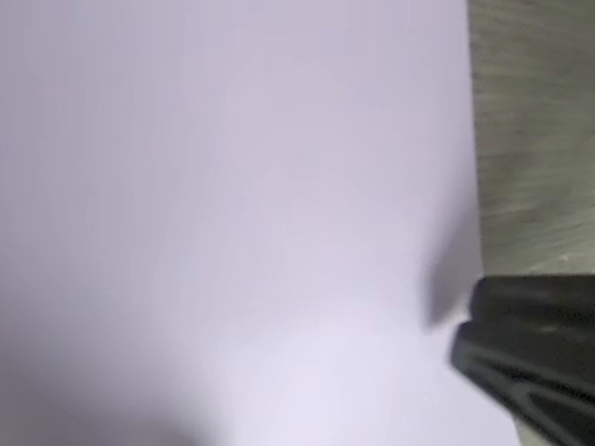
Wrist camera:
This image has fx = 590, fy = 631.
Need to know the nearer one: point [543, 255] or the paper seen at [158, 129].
The paper seen at [158, 129]
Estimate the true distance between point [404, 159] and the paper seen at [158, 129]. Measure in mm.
51 millimeters
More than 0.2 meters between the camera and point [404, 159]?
Nope
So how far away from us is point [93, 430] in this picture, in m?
0.076 meters
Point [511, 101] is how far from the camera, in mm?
127 millimeters
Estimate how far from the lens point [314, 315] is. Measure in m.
0.102 meters
